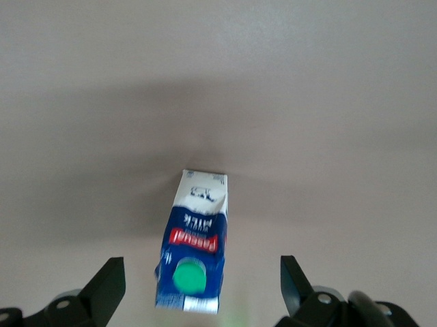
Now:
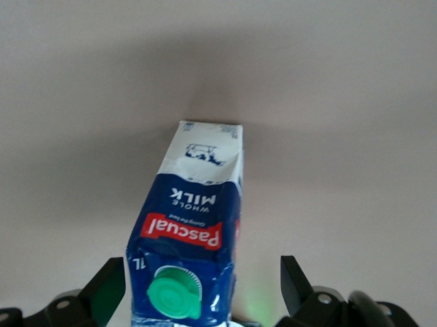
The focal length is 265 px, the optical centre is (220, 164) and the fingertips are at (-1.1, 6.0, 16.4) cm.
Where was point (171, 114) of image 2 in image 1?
[177, 164]
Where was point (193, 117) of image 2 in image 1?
[192, 167]
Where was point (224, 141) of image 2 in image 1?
[215, 185]
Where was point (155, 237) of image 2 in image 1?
[177, 244]
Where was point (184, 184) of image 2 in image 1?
[191, 213]
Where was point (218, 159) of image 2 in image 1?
[212, 198]
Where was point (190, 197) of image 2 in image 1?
[195, 222]
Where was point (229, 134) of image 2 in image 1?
[218, 181]
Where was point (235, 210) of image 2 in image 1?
[224, 230]
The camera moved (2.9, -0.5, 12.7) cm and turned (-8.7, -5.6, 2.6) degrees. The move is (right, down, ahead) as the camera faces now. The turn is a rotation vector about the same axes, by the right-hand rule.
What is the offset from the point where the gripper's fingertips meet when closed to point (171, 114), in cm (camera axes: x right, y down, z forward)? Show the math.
Same point in image 1: (177, 164)
Lens distortion: small
Corrected for the turn = (177, 164) rotated by (8.7, 5.6, -2.6) degrees = (202, 125)
Shift in x = 202 − 171 = 31 px
Pixels from centre = 202 − 220 = -18 px
Depth = (focal length × move right − pixels from centre × move ahead) ÷ shift = (265 × 2.9 − (-18) × 12.7) ÷ 31 = (768.5 − (-228.6)) ÷ 31 = 997.1 ÷ 31 = 32.2 cm
Right of the camera = (x − centre x) × depth ÷ focal length = (171 − 220) × 32.2 ÷ 265 = -6.0 cm
Down from the camera = (y − centre y) × depth ÷ focal length = (114 − 164) × 32.2 ÷ 265 = -6.1 cm
Offset = (right, down, depth) − fingertips = (-6.0, -6.1, 32.2) − (-1.1, 6.0, 16.4) = (-4.9, -12.1, 15.8) cm
If I closed now, would that point be between the fingertips? no
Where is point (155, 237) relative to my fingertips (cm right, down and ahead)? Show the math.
Same point in image 1: (177, 244)
Lens distortion: small
Corrected for the turn = (177, 244) rotated by (8.7, 5.6, -2.6) degrees = (207, 202)
Shift in x = 207 − 155 = 52 px
Pixels from centre = 207 − 220 = -13 px
Depth = (focal length × move right − pixels from centre × move ahead) ÷ shift = (265 × 2.9 − (-13) × 12.7) ÷ 52 = (768.5 − (-165.1)) ÷ 52 = 933.6 ÷ 52 = 18.0 cm
Right of the camera = (x − centre x) × depth ÷ focal length = (155 − 220) × 18.0 ÷ 265 = -4.4 cm
Down from the camera = (y − centre y) × depth ÷ focal length = (237 − 164) × 18.0 ÷ 265 = 5.0 cm
Offset = (right, down, depth) − fingertips = (-4.4, 5.0, 18.0) − (-1.1, 6.0, 16.4) = (-3.3, -1.0, 1.6) cm
If I closed now, would that point be between the fingertips? no
